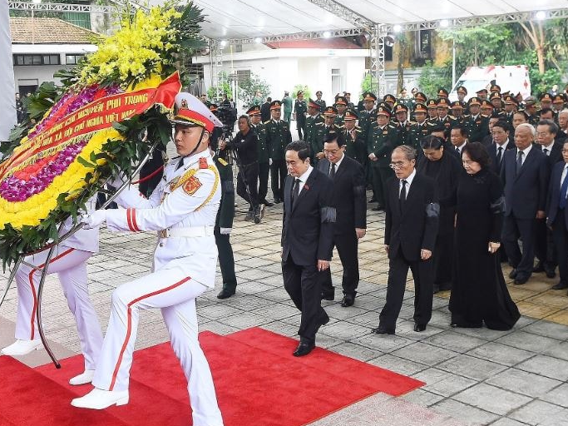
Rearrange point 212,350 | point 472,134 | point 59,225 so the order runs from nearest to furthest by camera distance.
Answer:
point 59,225 < point 212,350 < point 472,134

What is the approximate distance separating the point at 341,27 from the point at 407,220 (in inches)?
671

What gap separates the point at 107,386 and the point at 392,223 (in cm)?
288

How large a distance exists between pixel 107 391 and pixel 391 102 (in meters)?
12.1

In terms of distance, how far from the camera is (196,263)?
12.6 ft

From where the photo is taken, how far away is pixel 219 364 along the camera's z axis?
16.7ft

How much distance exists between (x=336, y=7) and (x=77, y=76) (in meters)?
16.7

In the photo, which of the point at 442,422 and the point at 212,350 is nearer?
the point at 442,422

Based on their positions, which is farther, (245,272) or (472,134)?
(472,134)

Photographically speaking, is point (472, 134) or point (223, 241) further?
point (472, 134)

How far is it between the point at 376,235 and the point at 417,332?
3.98 metres

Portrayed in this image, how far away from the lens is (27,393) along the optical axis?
4.40 m

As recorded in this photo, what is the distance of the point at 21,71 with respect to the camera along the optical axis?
26895 mm

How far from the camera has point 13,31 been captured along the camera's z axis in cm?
2835

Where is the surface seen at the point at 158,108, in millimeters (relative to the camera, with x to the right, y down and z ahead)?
(-636, -529, 3758)

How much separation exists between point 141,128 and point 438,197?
9.42 ft

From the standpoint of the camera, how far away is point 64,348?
5508 millimetres

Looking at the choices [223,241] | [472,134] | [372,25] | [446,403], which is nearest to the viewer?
[446,403]

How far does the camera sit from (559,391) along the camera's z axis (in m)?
4.53

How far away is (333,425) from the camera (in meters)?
4.02

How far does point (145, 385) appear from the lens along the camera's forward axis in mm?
4562

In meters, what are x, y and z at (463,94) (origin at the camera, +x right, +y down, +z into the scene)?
(4.59, -3.03, 18.73)

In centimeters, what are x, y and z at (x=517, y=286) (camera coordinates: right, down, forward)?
(228, 72, 715)
